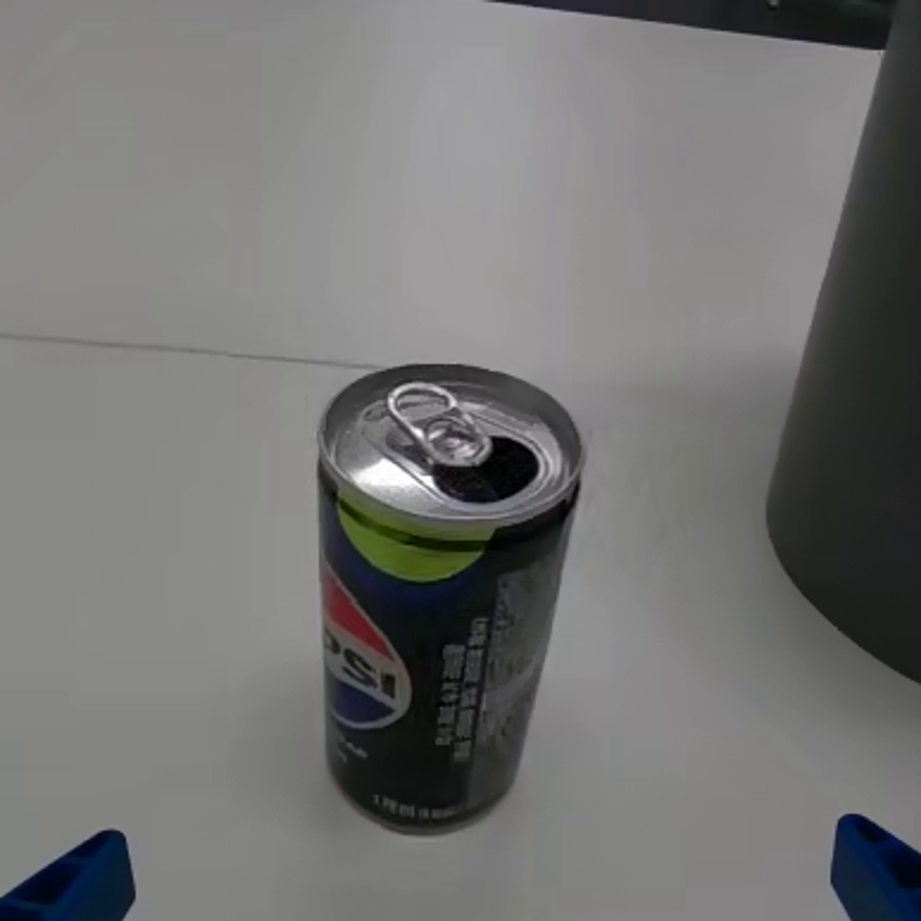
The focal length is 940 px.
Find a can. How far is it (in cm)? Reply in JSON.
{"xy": [446, 531], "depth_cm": 16.7}
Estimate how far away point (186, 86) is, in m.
0.60
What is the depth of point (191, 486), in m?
0.32
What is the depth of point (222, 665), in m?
0.27
